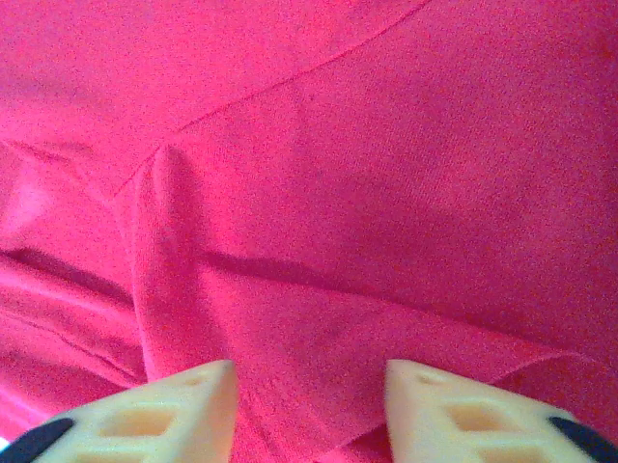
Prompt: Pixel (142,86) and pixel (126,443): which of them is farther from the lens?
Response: Pixel (142,86).

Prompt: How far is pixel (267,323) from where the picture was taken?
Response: 11.9 centimeters.

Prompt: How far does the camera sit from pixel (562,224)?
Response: 8.8 centimeters.

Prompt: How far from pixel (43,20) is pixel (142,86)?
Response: 6.2 centimeters.

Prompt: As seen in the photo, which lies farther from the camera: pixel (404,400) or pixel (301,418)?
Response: Pixel (301,418).

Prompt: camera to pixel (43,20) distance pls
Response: 15.4 centimeters.

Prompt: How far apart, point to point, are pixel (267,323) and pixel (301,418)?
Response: 2.9 centimeters.

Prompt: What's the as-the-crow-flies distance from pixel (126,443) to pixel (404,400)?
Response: 5.1 centimeters.

